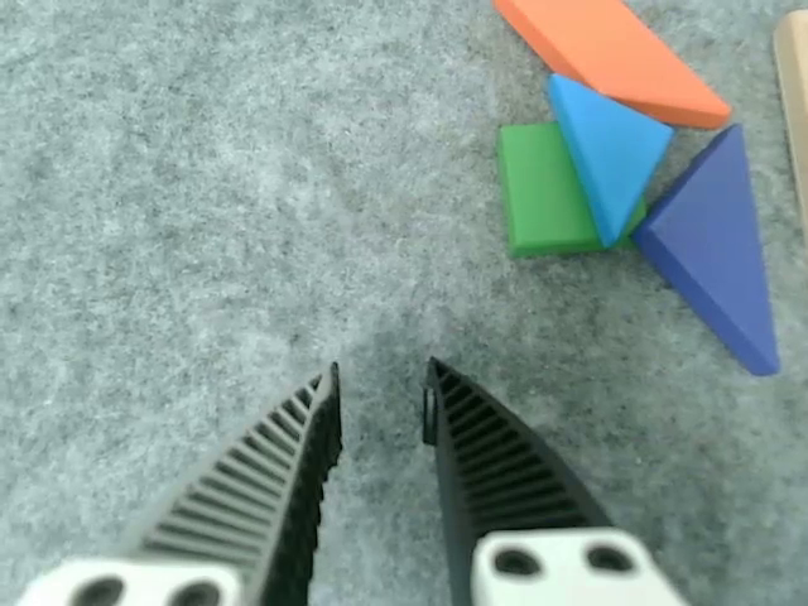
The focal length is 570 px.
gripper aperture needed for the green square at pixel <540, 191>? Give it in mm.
19 mm.
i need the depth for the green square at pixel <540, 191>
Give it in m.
0.143 m.
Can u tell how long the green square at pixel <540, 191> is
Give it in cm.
3.4 cm.
